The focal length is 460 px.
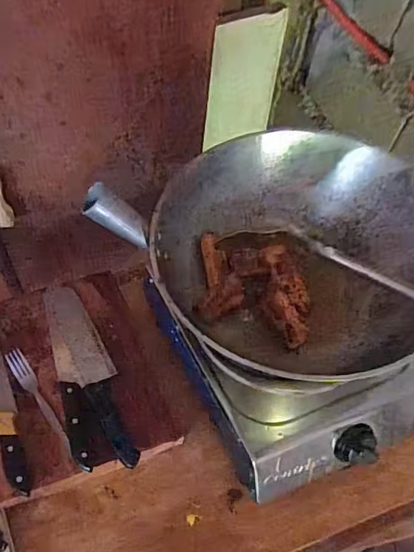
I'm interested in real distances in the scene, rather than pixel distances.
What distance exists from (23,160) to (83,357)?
36.5 centimetres

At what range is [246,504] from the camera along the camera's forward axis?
579 millimetres

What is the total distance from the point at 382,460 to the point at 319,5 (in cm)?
146.1

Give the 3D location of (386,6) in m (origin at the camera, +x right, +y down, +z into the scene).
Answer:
(0.411, -0.614, 1.456)

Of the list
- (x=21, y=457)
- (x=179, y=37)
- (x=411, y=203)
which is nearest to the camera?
(x=21, y=457)

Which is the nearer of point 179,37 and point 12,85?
point 12,85

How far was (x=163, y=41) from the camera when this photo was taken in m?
0.778

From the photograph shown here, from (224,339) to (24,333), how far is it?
0.963ft

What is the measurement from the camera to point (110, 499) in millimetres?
559

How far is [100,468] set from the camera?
0.577 m

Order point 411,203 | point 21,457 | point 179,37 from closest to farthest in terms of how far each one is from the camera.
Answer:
point 21,457 < point 411,203 < point 179,37

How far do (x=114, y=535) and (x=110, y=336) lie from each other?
0.908 ft

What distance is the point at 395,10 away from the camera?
1.437 meters

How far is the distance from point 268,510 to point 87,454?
25.3 centimetres

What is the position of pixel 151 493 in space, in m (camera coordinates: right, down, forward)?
(-0.074, 0.295, 0.566)

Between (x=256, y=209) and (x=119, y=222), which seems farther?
(x=256, y=209)

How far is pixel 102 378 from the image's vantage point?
0.600 metres

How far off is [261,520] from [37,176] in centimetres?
65.8

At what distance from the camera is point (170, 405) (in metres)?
0.623

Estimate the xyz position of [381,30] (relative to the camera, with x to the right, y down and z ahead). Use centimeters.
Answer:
(41.3, -57.4, 148.2)

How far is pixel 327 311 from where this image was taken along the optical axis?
24.97 inches

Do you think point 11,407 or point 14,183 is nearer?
point 11,407

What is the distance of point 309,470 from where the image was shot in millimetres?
567
